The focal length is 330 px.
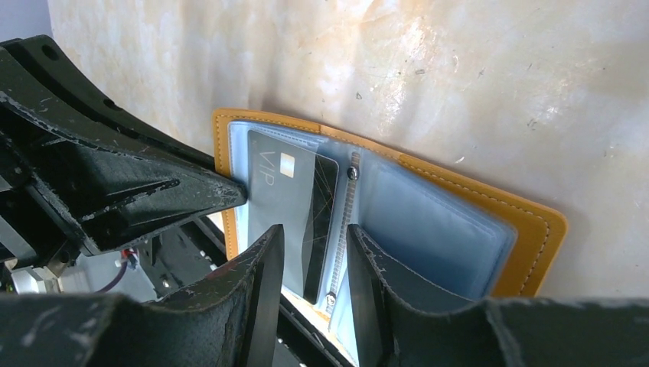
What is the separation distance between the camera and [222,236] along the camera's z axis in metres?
0.26

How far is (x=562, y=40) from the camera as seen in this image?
0.296 ft

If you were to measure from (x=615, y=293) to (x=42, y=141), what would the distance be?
0.714ft

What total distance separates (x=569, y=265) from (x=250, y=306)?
0.10 m

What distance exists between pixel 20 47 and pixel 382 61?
154mm

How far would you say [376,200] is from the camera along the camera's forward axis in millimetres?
133

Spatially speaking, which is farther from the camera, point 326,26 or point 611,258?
point 326,26

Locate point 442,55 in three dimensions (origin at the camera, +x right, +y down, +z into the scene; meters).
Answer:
(0.040, -0.045, 0.112)

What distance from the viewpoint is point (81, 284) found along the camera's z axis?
0.65 metres

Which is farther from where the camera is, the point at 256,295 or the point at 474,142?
the point at 474,142

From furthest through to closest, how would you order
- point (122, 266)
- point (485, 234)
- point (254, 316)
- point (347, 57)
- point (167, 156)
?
point (122, 266)
point (167, 156)
point (347, 57)
point (485, 234)
point (254, 316)

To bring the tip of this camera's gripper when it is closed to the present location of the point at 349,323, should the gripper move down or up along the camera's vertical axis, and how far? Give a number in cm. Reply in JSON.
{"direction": "down", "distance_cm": 4.7}

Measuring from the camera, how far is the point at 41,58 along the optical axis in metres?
0.15

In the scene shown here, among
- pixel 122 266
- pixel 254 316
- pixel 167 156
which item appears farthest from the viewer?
pixel 122 266

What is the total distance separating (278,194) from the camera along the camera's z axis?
0.554 feet

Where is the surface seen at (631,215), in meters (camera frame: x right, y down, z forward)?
(0.082, 0.008, 0.088)

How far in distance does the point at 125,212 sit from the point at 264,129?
0.09 metres

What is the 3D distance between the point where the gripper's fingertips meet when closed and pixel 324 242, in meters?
0.01

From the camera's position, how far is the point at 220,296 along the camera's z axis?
72 millimetres

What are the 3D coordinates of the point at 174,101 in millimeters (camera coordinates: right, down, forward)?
(-117, -66, 255)

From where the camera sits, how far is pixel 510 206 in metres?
0.11

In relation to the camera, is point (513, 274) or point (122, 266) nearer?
point (513, 274)

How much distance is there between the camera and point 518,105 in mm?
100

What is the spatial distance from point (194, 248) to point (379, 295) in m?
0.24

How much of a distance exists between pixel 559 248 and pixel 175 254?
1.001 feet

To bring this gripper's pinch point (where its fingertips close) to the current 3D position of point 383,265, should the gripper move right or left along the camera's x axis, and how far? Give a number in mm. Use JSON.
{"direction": "right", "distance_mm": 21}

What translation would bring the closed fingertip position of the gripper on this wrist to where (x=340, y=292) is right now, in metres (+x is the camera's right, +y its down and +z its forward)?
(0.012, 0.032, 0.013)
